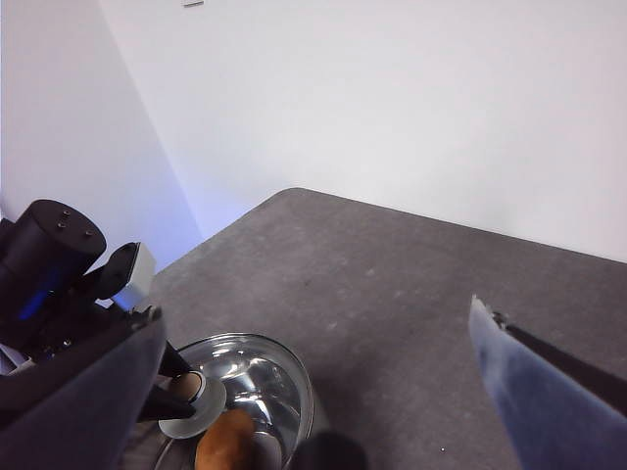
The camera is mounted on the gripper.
the potato seen at (x=227, y=441) vert. offset from the tool axis, wrist cam (millimetres; use signs: + is up) ... -310
the potato seen at (x=227, y=441) distance from lens (millimetres) ... 479
the potato seen at (x=227, y=441) horizontal side vs hand ... left
